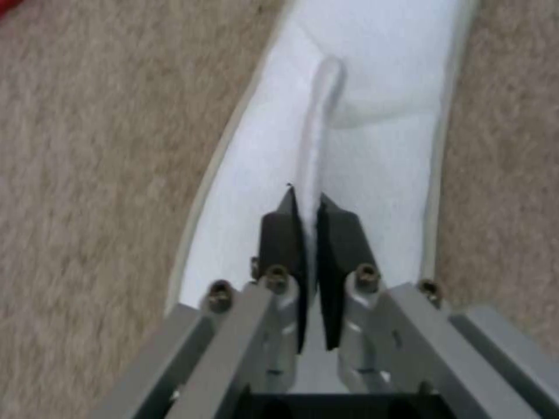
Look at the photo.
what depth is the surface at 223,72 at
a) 15.1 cm b) 7.0 cm c) 32.7 cm
=> a
Camera-wise, the surface at 488,252 or the surface at 201,55, which is closer?
a) the surface at 488,252 b) the surface at 201,55
=> a
What's the spatial distance between the surface at 201,55 and the white slipper at 349,116?
a) 8.6 cm b) 5.7 cm
=> a
Need depth of the white slipper at 349,116 from the camera.
a) 14.9 cm b) 30.0 cm c) 7.4 cm
=> a
How far off is the surface at 452,352 from the surface at 223,72?
a) 25.4 cm b) 13.9 cm
=> b
does the surface at 406,358 sit closer to the lens than the surface at 116,230 does
a) Yes b) No
=> a
What's the distance to the surface at 315,68 from the camera position?
a) 7.4 cm b) 15.3 cm
=> b
Depth to the surface at 452,352, please.
a) 3.0 cm b) 1.5 cm c) 0.7 cm d) 6.0 cm
=> d
